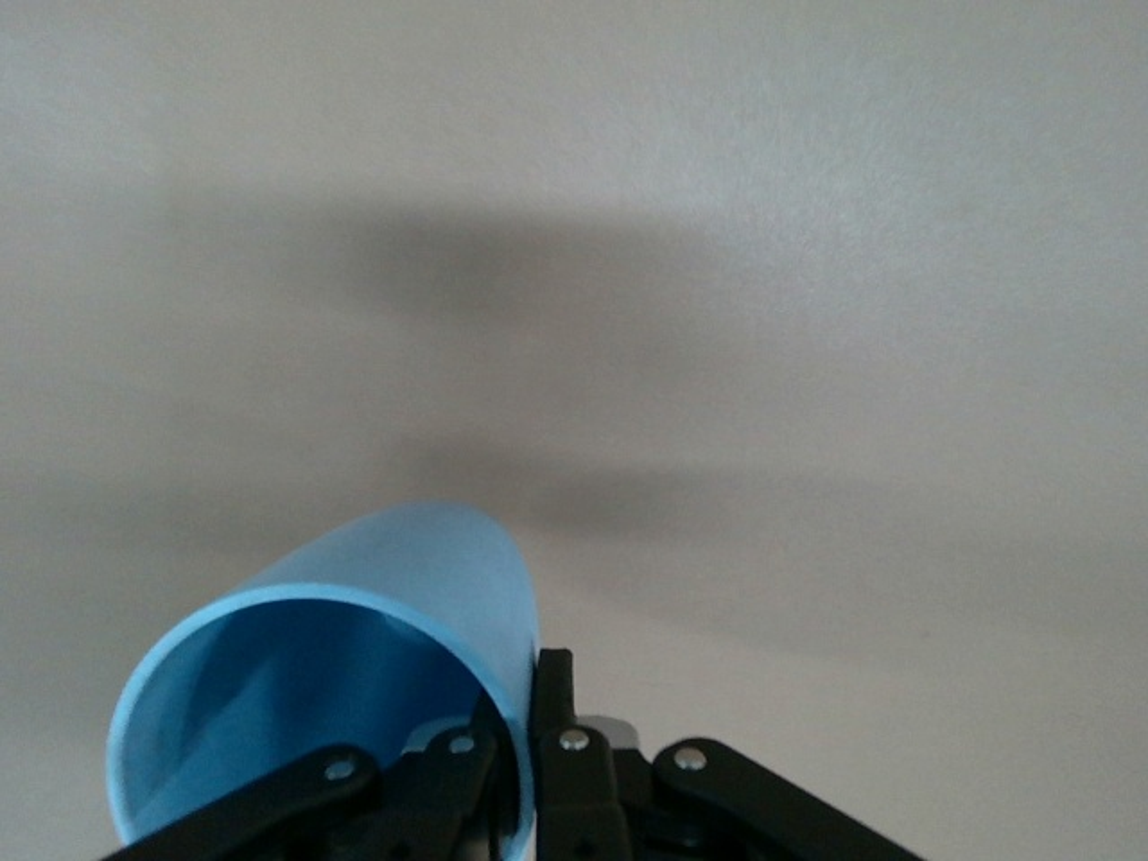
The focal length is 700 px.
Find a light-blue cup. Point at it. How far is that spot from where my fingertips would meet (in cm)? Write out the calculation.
Where the fingertips would meet: pixel (532, 686), depth ~ 16.4 cm
Light-blue cup: pixel (372, 635), depth ~ 21.7 cm
Ahead = object depth - fingertip depth = 21.7 - 16.4 = 5.3 cm
Right of the fingertips ~ -5.4 cm
Down from the fingertips ~ 0.4 cm
Total distance = sqrt(ahead**2 + right**2 + down**2) = sqrt(5.3**2 + (-5.4)**2 + 0.4**2) = 7.6 cm
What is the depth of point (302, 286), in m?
0.266
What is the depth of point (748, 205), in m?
0.241
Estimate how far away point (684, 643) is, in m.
0.295
